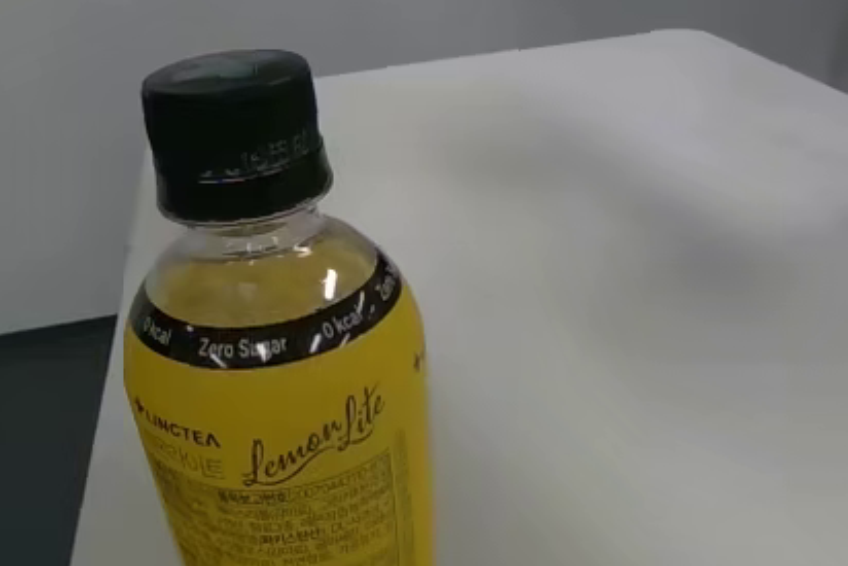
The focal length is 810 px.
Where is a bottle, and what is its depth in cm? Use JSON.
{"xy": [276, 392], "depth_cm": 14.3}
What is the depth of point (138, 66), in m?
1.60
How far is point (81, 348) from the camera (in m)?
1.85
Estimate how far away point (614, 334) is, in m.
0.43
